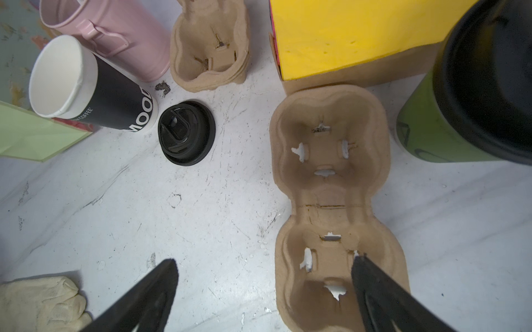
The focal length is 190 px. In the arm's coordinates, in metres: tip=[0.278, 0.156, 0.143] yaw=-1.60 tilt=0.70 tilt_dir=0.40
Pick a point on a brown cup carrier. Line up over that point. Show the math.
Brown cup carrier: pixel (331, 187)
Going straight down, the gripper lands at: (292, 231)
Offset right in the picture ~ 0.038 m
Offset up in the picture ~ 0.040 m
Picture right, in the arm's axes = (cos(yaw), sin(yaw)) = (cos(-1.60), sin(-1.60)) = (-0.029, -1.000)
Picture up, in the arm's axes = (-sin(yaw), cos(yaw)) = (1.000, -0.029)
Move = offset right * picture right + offset up * picture up = 0.038 * (-0.029, -1.000) + 0.040 * (1.000, -0.029) = (0.039, -0.039) m
Goal = tip + move = (0.278, 0.156) + (0.039, -0.039) = (0.317, 0.117) m
Distance to move = sqrt(0.039**2 + (-0.039)**2) = 0.055 m
Lined up before the move (within 0.02 m)? 0.055 >= 0.02, so no
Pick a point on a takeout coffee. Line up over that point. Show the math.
Takeout coffee: pixel (431, 129)
Going straight down, the gripper lands at: (292, 231)
Offset right in the picture ~ 0.103 m
Offset up in the picture ~ 0.074 m
Picture right, in the arm's axes = (cos(yaw), sin(yaw)) = (cos(-1.60), sin(-1.60)) = (-0.029, -1.000)
Picture up, in the arm's axes = (-sin(yaw), cos(yaw)) = (1.000, -0.029)
Move = offset right * picture right + offset up * picture up = 0.103 * (-0.029, -1.000) + 0.074 * (1.000, -0.029) = (0.071, -0.105) m
Goal = tip + move = (0.278, 0.156) + (0.071, -0.105) = (0.349, 0.051) m
Distance to move = sqrt(0.071**2 + (-0.105)**2) = 0.127 m
Lined up before the move (within 0.02 m)? 0.127 >= 0.02, so no
